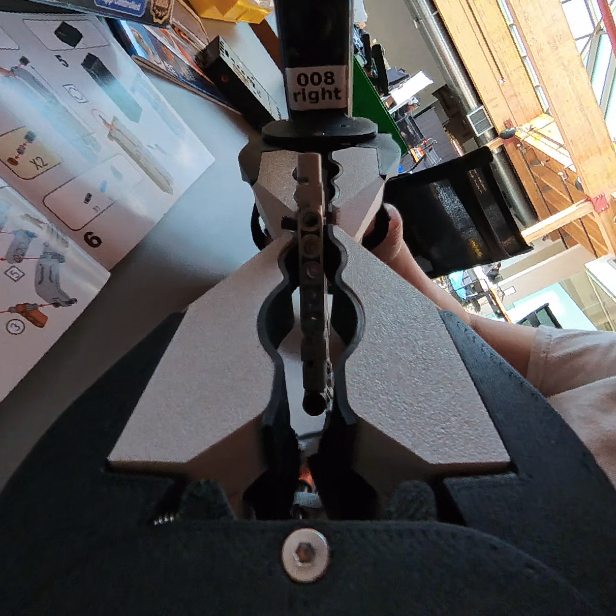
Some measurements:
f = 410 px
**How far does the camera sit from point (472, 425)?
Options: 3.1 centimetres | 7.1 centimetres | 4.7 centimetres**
7.1 centimetres

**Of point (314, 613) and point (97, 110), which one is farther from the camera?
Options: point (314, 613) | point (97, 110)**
point (97, 110)

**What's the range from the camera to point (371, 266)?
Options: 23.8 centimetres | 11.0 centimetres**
11.0 centimetres

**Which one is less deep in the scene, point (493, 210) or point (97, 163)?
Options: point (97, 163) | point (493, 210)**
point (97, 163)

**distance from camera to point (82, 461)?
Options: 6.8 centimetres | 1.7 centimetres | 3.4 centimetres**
6.8 centimetres

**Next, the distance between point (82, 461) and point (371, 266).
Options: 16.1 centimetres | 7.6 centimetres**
7.6 centimetres

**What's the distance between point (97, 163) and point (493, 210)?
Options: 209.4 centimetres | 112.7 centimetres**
112.7 centimetres

